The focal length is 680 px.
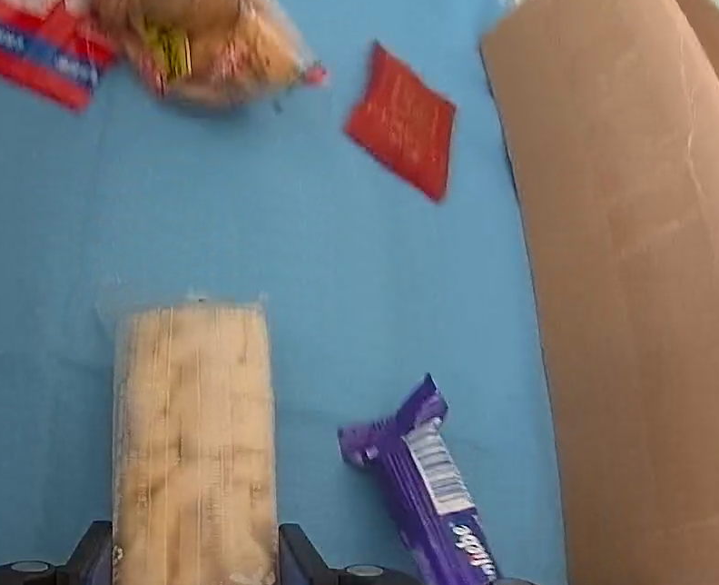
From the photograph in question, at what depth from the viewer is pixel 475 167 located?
34.1cm

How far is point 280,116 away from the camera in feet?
0.896

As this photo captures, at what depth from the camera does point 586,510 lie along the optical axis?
0.885 ft

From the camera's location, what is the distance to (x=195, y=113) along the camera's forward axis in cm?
24.8

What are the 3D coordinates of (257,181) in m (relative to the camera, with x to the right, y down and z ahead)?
(-0.037, -0.042, 0.250)

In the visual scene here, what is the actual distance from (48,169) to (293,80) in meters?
0.089

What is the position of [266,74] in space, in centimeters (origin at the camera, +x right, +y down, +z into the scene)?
(-2.9, -7.5, 22.2)

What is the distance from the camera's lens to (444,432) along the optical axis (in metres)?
0.251

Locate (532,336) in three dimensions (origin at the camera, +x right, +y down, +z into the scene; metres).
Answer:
(0.082, 0.019, 0.310)

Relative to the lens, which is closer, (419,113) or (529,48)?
(419,113)

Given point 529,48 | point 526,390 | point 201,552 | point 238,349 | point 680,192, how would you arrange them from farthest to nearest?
point 529,48 > point 526,390 > point 680,192 > point 238,349 > point 201,552

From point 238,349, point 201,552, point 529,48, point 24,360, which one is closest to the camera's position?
point 201,552

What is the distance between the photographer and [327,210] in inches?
10.37

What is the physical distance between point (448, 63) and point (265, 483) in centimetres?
30.3

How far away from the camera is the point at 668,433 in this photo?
0.799ft

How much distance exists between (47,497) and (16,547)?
0.017 metres

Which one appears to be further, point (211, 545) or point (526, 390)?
point (526, 390)

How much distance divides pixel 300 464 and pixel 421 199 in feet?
0.464

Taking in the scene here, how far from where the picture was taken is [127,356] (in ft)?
0.457

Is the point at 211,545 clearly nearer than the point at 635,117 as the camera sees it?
Yes

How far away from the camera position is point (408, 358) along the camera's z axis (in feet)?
0.837

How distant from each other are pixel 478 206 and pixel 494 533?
0.508 feet

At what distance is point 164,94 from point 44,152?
5.3 centimetres
